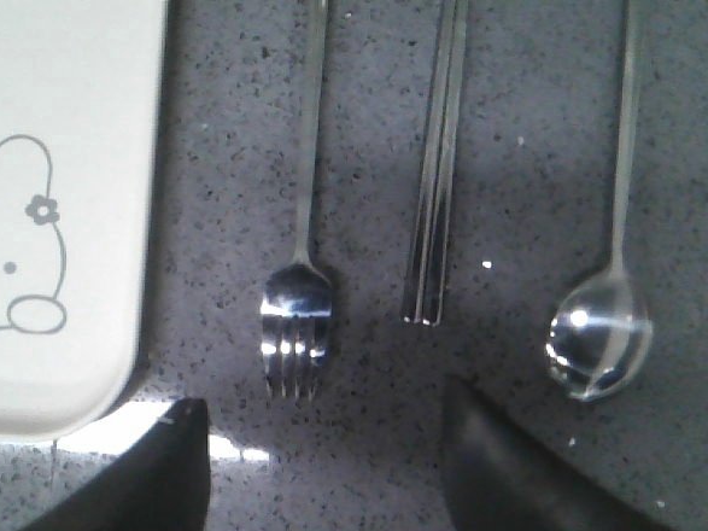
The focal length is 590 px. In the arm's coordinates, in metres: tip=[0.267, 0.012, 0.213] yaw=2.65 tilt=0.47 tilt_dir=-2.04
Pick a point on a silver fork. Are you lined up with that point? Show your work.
Silver fork: at (296, 308)
Going straight down, the gripper lands at: (335, 393)
Gap right in the image ~ -0.013 m
Gap up in the image ~ 0.031 m
Image right, in the arm's axes = (cos(yaw), sin(yaw)) = (cos(2.65), sin(2.65)) = (-0.882, 0.472)
Image up, in the arm's axes = (-sin(yaw), cos(yaw)) = (-0.472, -0.882)
Move = gap right * image right + gap up * image up = -0.013 * (-0.882, 0.472) + 0.031 * (-0.472, -0.882) = (-0.003, -0.033) m
Target = tip + move = (0.267, 0.012) + (-0.003, -0.033) = (0.264, -0.021) m
Length of the move = sqrt((-0.003)**2 + (-0.033)**2) = 0.033 m
Lined up (within 0.02 m)? 0.033 >= 0.02, so no
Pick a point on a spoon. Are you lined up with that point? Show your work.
Spoon: at (600, 340)
Going straight down, the gripper lands at: (335, 393)
Gap right in the image ~ 0.098 m
Gap up in the image ~ 0.017 m
Image right, in the arm's axes = (cos(yaw), sin(yaw)) = (cos(2.65), sin(2.65)) = (-0.882, 0.472)
Image up, in the arm's axes = (-sin(yaw), cos(yaw)) = (-0.472, -0.882)
Move = gap right * image right + gap up * image up = 0.098 * (-0.882, 0.472) + 0.017 * (-0.472, -0.882) = (-0.094, 0.031) m
Target = tip + move = (0.267, 0.012) + (-0.094, 0.031) = (0.173, 0.043) m
Length of the move = sqrt((-0.094)**2 + 0.031**2) = 0.099 m
Lined up (within 0.02 m)? 0.099 >= 0.02, so no
